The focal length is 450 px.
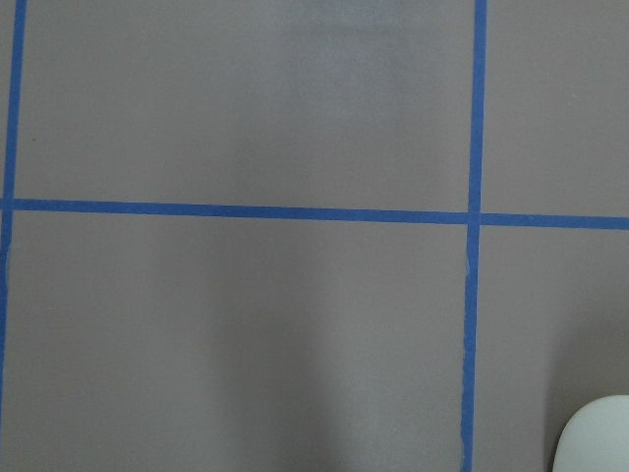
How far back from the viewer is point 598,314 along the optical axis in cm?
37.1

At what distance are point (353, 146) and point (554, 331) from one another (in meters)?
0.23

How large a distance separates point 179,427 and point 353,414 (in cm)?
14.9

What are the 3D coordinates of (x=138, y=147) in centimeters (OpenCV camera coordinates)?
(-15.4, -7.6, 39.5)

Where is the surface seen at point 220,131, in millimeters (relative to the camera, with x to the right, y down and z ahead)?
(-82, -89, 391)

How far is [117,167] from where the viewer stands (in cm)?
39.6

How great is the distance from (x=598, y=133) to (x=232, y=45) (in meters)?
0.32

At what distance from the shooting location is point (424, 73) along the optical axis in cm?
38.3

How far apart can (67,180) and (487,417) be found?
41.1 centimetres

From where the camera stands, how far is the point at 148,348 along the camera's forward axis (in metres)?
0.39

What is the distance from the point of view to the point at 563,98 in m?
0.38

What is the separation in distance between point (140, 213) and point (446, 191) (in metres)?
0.26

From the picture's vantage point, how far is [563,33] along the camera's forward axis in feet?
1.24

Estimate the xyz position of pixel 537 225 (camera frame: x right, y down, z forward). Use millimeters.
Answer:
(183, -7, 375)

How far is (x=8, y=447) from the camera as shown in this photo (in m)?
0.40

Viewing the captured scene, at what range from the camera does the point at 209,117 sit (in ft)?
1.29

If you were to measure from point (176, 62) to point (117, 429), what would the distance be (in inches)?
12.64

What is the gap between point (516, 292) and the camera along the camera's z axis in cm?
37.5
